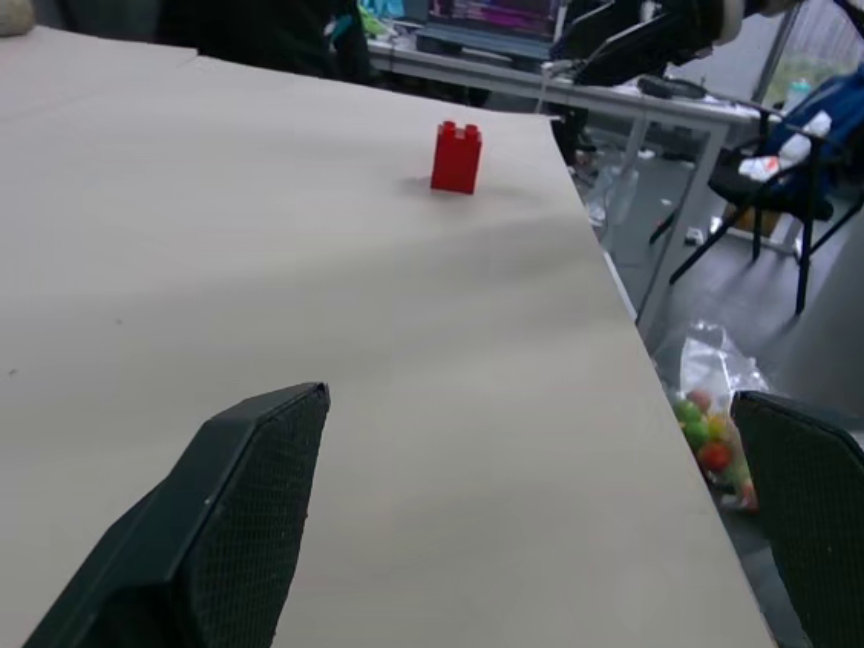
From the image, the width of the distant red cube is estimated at 0.028 m.
